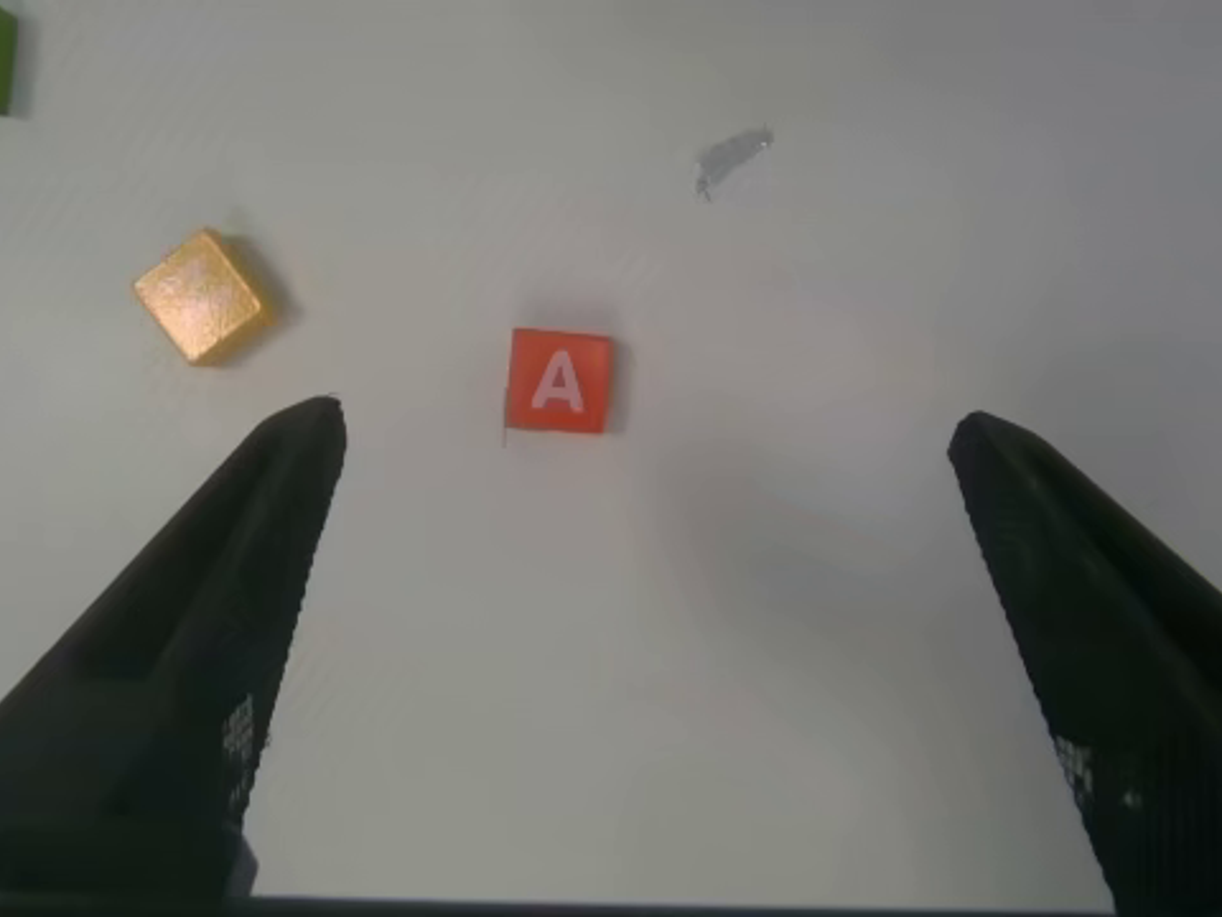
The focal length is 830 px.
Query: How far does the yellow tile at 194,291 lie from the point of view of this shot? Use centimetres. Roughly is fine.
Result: 24 cm
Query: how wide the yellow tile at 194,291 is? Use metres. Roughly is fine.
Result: 0.03 m
